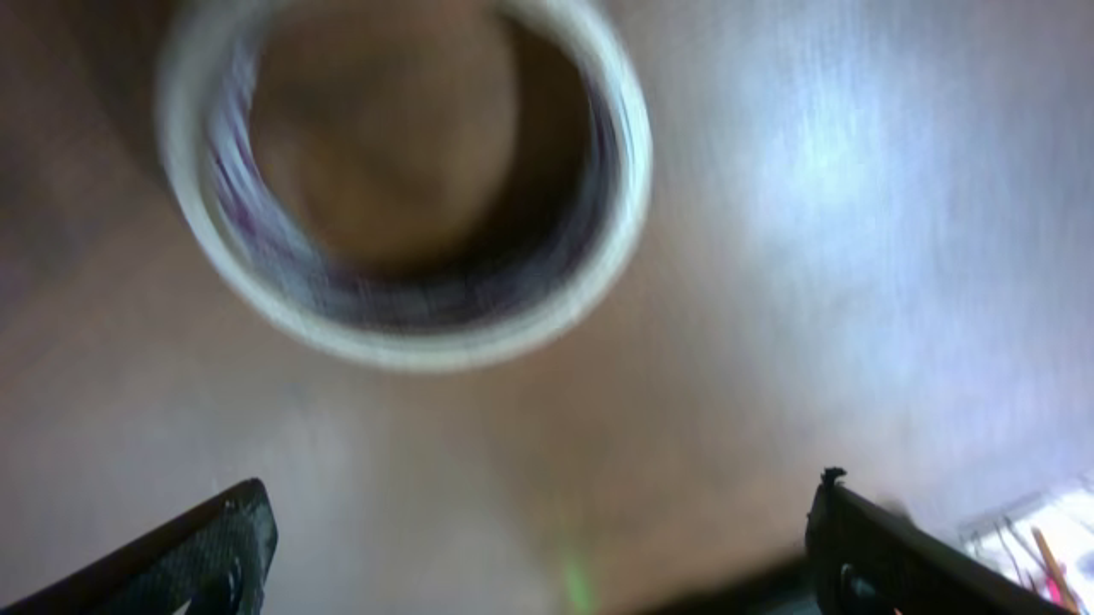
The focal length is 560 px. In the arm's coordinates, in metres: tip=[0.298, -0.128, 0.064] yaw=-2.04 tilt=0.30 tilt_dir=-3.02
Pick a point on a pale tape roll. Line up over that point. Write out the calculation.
Pale tape roll: at (423, 352)
Going straight down, the gripper lands at: (505, 309)
Gap right in the image: about -0.021 m
Gap up in the image: about -0.007 m
Image right, in the arm's axes = (cos(yaw), sin(yaw)) = (cos(-2.04), sin(-2.04)) = (-0.452, -0.892)
Image up, in the arm's axes = (-sin(yaw), cos(yaw)) = (0.892, -0.452)
Move = gap right * image right + gap up * image up = -0.021 * (-0.452, -0.892) + (-0.007) * (0.892, -0.452) = (0.003, 0.022) m
Target = tip + move = (0.298, -0.128) + (0.003, 0.022) = (0.301, -0.106) m
Length of the move = sqrt(0.003^2 + 0.022^2) = 0.022 m
Lined up before moving (within 0.02 m)? 0.022 >= 0.02, so no
